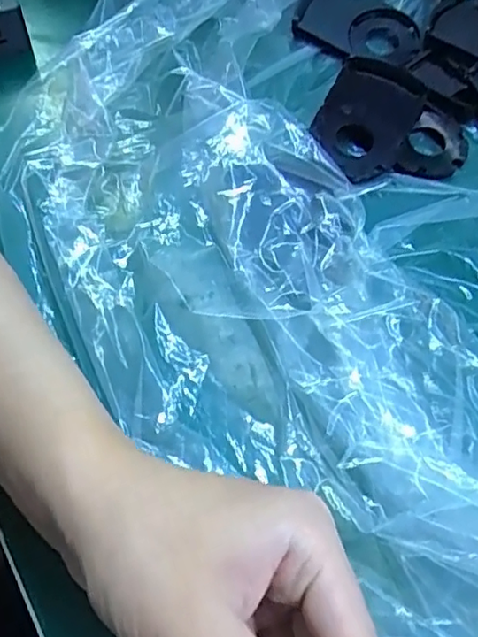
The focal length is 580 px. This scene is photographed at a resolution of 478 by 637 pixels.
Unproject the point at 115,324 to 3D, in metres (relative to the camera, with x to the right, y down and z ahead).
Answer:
(-0.063, 0.003, 0.296)

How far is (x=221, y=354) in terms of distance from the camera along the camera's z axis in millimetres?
302

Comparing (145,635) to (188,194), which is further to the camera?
(188,194)

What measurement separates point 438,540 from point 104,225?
0.774 feet

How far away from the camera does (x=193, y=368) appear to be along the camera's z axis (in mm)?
280

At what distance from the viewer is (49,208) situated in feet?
1.046

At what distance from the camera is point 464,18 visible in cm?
43.0

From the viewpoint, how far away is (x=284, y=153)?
329 millimetres

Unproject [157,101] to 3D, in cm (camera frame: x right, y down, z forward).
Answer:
(-5.3, -14.1, 37.1)

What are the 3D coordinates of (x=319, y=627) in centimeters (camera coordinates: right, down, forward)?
(2.4, 9.4, 17.9)

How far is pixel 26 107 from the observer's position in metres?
0.357

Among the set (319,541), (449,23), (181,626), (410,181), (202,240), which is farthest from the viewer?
(449,23)

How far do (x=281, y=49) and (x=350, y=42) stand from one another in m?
0.051

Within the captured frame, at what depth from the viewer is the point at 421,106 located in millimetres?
376

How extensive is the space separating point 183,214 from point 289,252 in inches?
2.44

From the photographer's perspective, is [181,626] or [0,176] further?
[0,176]

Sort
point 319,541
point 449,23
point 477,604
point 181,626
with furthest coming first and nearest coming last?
point 449,23
point 477,604
point 319,541
point 181,626

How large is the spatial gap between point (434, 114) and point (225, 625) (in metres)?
0.333

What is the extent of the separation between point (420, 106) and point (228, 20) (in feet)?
0.459

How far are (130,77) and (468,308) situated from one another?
25.9cm

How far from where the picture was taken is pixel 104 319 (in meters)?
0.301

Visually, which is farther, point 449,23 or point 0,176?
point 449,23

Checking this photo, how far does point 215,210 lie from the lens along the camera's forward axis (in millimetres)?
319
